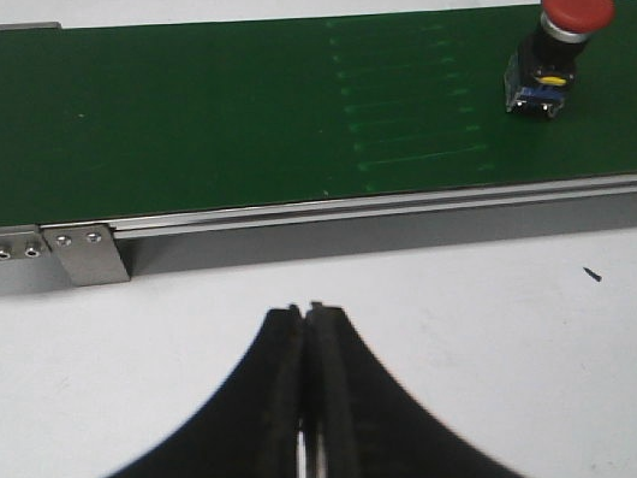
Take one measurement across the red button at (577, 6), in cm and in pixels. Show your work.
Physical size ≈ 3.5 cm
Opposite edges: (542, 6), (613, 6)
Apparent size = 613 - 542 = 71 px
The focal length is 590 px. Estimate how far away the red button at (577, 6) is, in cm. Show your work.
Depth = focal length * physical size / apparent size = 590 * 3.5 / 71 = 29.1 cm
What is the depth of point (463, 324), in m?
0.366
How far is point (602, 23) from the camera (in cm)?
30.6
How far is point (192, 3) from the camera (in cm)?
50.9
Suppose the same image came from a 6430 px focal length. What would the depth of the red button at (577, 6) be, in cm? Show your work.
Depth = focal length * physical size / apparent size = 6430 * 3.5 / 71 = 317.0 cm
